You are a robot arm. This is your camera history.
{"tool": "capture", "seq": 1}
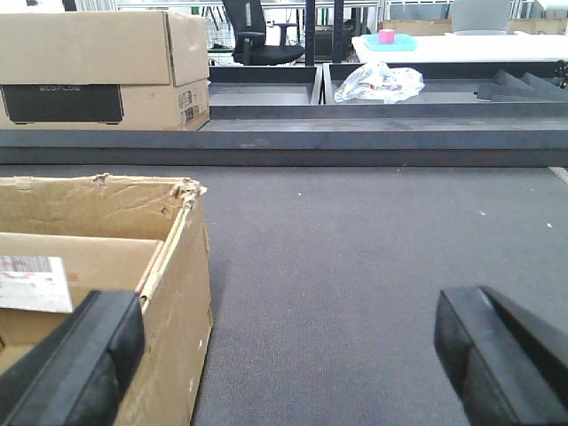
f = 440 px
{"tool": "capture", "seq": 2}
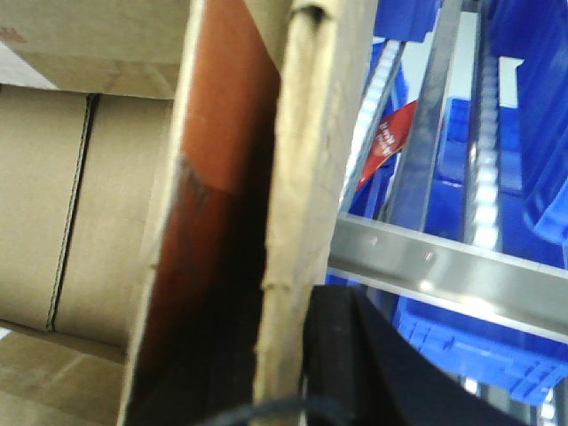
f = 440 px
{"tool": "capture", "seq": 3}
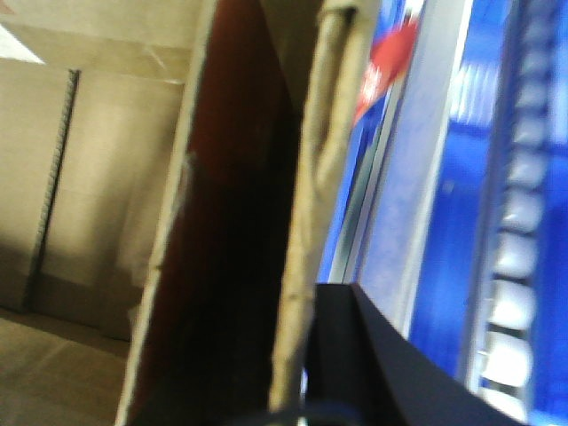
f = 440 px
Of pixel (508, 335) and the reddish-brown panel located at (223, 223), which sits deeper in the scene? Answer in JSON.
{"result": "pixel (508, 335)"}
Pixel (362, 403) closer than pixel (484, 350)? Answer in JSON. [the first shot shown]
{"result": false}
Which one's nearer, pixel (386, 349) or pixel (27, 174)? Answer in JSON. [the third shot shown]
{"result": "pixel (386, 349)"}
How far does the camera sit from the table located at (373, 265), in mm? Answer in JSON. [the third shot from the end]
{"result_mm": 611}
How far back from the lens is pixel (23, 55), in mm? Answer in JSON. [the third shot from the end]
{"result_mm": 822}
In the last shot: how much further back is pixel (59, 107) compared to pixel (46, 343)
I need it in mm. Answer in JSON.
{"result_mm": 43}
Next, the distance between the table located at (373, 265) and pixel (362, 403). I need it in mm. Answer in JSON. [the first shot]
{"result_mm": 217}
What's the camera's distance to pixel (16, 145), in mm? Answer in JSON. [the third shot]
{"result_mm": 300}
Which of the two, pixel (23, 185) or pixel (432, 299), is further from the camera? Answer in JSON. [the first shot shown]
{"result": "pixel (432, 299)"}
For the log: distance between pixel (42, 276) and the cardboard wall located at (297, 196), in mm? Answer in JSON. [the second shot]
{"result_mm": 283}
